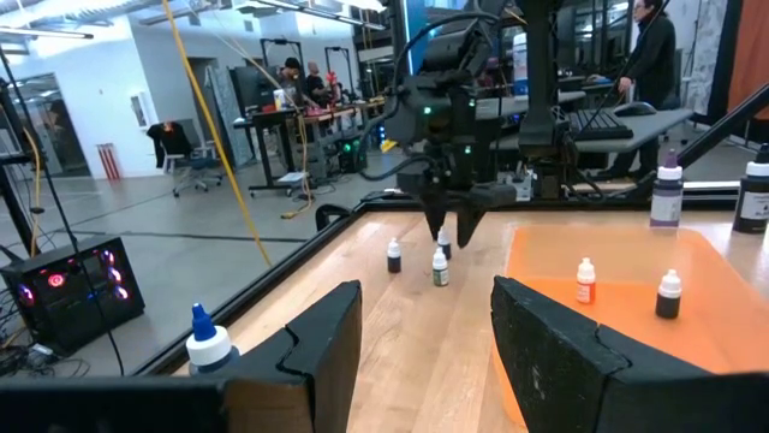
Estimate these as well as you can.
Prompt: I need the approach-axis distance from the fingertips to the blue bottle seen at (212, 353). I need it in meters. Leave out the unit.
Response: 0.125

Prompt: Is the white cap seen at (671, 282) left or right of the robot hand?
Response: right

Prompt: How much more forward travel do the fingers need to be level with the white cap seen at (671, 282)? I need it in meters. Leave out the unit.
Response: 0.230

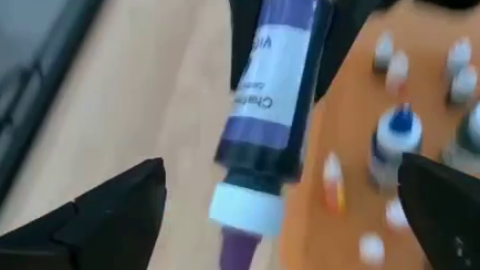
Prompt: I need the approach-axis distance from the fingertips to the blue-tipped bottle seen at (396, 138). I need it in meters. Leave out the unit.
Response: 0.116

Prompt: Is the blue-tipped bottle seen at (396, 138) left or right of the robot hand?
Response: right

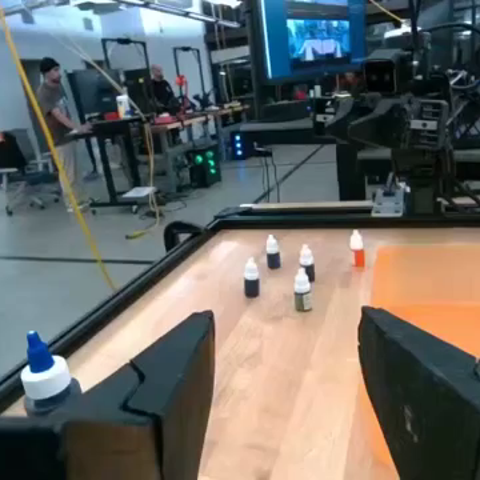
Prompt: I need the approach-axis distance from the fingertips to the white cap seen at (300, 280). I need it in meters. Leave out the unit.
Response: 0.357

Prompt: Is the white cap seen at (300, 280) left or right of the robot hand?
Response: right

